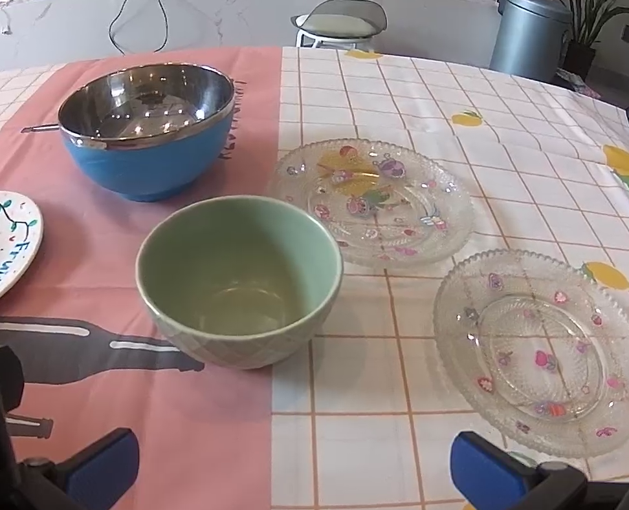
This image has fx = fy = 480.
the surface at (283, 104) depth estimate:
45 cm
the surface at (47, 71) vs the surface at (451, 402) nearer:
the surface at (451, 402)
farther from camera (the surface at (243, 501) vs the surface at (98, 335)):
the surface at (98, 335)
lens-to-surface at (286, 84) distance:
49 cm
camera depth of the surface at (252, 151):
38 cm
